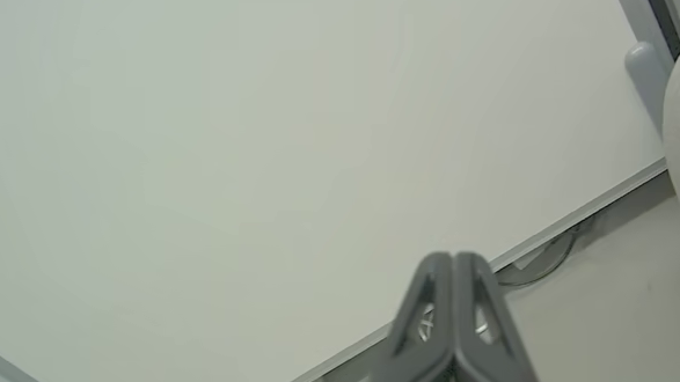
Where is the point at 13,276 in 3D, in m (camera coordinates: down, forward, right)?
(0.114, 0.822, -0.420)

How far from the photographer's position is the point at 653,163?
704mm

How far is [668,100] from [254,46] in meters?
0.44

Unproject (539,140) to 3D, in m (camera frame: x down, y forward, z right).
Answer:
(-0.066, 0.699, 0.251)

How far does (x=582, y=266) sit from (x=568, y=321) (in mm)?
100

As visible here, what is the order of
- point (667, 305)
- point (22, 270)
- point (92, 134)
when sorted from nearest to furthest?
point (667, 305), point (92, 134), point (22, 270)

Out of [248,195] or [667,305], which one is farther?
[248,195]

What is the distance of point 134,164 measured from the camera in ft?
2.43

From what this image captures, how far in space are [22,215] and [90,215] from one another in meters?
0.08

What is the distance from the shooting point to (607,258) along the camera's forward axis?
0.74 meters

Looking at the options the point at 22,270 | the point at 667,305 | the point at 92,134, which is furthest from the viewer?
the point at 22,270

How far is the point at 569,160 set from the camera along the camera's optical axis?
27.89 inches

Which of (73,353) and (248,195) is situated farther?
(73,353)

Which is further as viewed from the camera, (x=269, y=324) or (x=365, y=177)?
(x=269, y=324)

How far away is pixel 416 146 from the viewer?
710mm

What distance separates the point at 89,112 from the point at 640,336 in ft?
2.26

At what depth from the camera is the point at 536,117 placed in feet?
2.25

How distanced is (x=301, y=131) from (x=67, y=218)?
31.6cm

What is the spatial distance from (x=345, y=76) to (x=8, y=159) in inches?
16.00

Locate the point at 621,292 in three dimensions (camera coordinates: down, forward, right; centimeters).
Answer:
(13.0, 68.1, 36.3)

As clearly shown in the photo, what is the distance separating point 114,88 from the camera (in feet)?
2.30

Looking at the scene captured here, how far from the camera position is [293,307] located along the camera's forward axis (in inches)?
32.68

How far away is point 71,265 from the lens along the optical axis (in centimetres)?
81.2
